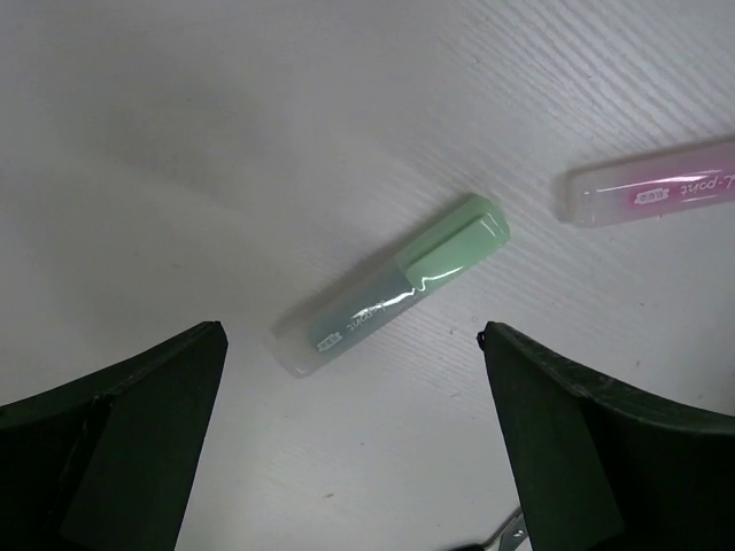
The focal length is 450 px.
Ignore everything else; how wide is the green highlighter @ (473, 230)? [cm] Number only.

2.1

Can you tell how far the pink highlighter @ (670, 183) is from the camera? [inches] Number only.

6.8

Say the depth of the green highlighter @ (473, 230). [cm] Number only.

17.7

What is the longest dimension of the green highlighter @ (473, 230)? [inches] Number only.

4.9

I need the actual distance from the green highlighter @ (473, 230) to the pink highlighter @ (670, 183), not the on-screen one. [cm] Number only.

7.8

